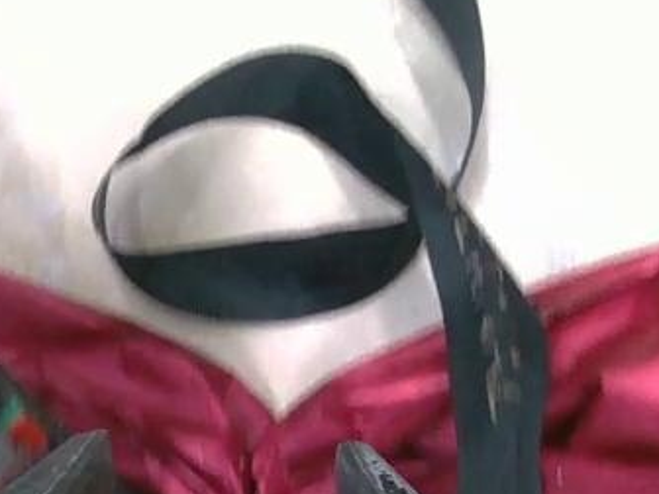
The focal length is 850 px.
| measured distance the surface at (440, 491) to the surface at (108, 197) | 128 millimetres |
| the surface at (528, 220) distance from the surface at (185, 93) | 102 millimetres |
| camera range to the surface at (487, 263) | 183 millimetres |
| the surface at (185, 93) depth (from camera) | 245 millimetres |
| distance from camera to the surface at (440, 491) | 190 millimetres |
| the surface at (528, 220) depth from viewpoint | 218 millimetres |
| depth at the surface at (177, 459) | 216 millimetres |
